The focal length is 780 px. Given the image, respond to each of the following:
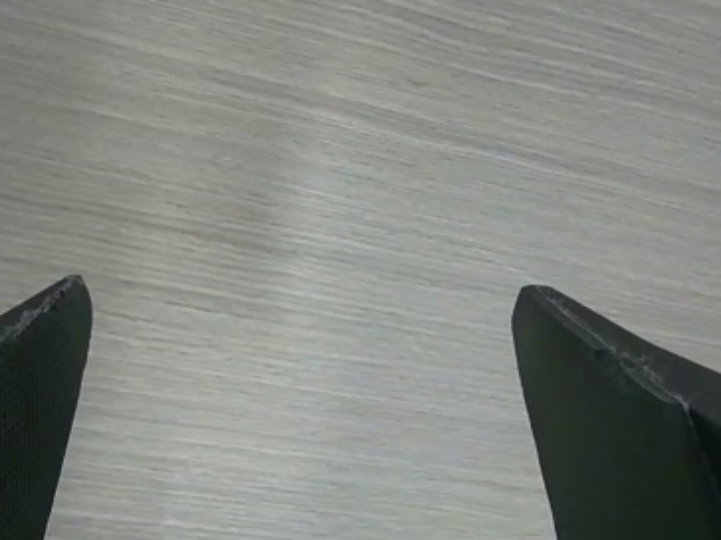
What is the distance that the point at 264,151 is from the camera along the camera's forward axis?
0.33 m

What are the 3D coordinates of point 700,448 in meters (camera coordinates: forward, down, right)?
(0.084, 0.018, 0.035)

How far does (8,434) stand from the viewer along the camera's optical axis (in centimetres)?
10.8

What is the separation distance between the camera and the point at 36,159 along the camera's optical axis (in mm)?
306

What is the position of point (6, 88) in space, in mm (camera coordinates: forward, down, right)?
(299, -73, -141)

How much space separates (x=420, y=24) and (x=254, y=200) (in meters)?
0.11

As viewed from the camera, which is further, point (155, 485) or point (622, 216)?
point (622, 216)

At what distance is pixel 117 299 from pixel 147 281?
14mm

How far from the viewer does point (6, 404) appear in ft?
0.35

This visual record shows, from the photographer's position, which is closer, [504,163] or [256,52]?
[256,52]

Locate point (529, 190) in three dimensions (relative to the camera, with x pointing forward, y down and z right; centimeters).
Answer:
(36.2, -3.7, 7.8)

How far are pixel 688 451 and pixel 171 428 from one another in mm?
278

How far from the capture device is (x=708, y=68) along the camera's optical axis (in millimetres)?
378

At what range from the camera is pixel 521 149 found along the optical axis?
1.176 feet

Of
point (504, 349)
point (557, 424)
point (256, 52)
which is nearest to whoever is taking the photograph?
point (557, 424)

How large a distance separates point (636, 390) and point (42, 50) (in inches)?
10.96

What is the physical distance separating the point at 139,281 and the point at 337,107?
112 millimetres

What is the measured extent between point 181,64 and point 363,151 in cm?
8.6

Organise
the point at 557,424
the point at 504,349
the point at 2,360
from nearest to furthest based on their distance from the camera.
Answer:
the point at 2,360, the point at 557,424, the point at 504,349

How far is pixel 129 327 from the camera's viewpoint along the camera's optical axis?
0.32 meters

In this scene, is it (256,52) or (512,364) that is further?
(512,364)

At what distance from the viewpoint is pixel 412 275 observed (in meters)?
0.35

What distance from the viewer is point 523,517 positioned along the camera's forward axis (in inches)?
15.09
